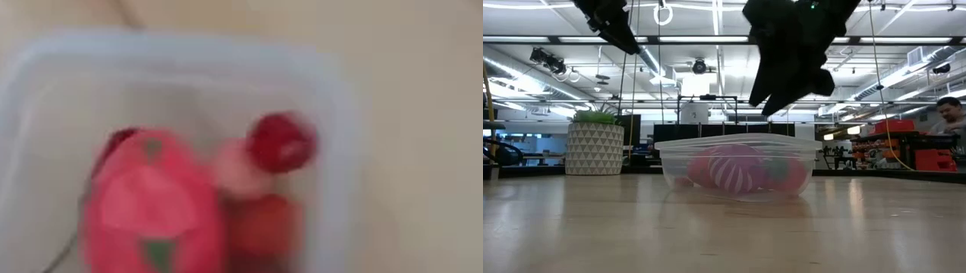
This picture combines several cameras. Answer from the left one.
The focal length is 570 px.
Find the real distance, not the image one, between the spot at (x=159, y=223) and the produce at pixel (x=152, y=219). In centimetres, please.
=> Close to 0.2 cm.
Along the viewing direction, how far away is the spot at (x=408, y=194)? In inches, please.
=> Maybe 8.2 in.
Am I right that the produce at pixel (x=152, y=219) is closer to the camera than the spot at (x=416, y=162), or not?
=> yes
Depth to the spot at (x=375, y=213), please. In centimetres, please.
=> Around 20.8 cm.
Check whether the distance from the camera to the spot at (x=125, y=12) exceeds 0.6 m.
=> no
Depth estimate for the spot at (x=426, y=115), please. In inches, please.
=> It's roughly 8.6 in from the lens.
